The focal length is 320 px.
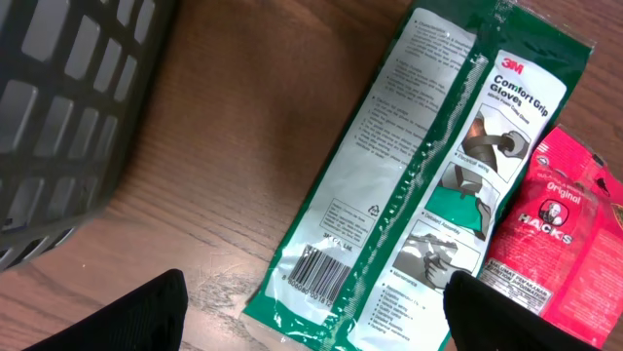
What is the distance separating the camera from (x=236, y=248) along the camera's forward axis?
0.772ft

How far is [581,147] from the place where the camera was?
9.03 inches

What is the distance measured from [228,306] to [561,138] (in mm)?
274

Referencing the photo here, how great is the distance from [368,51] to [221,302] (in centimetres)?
22.1

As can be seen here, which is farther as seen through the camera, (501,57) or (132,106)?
(501,57)

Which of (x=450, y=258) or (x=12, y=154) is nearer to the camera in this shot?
(x=12, y=154)

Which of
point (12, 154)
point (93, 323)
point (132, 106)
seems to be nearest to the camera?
point (93, 323)

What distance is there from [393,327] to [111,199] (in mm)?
226

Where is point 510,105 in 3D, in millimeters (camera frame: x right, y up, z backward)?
(143, 51, -227)

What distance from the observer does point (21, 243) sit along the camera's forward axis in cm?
14.6

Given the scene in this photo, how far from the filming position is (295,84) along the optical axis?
0.242m

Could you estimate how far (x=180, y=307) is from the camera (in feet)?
0.316

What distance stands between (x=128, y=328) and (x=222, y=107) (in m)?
0.191

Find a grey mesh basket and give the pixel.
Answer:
(67,116)

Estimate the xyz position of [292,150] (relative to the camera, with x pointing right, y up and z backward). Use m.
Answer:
(-0.016, 0.020, -0.240)

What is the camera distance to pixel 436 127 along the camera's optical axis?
0.746 ft

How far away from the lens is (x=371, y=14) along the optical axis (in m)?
0.246

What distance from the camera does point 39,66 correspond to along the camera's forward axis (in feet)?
0.389
